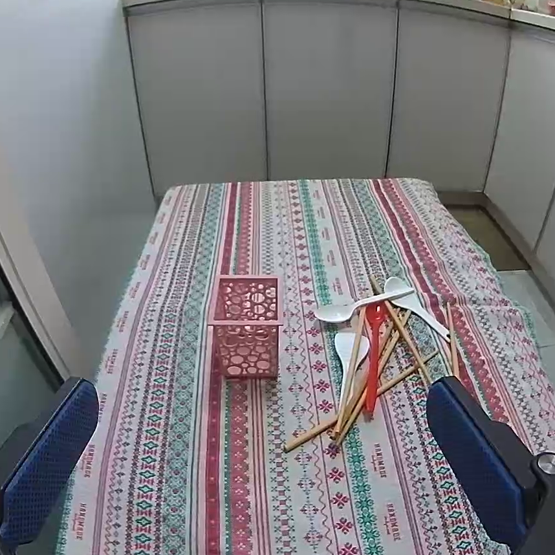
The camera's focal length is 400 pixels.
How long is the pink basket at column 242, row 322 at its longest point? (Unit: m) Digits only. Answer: 0.123
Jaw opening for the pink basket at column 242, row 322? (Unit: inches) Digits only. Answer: 2.9
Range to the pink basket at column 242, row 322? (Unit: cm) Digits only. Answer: 41.0
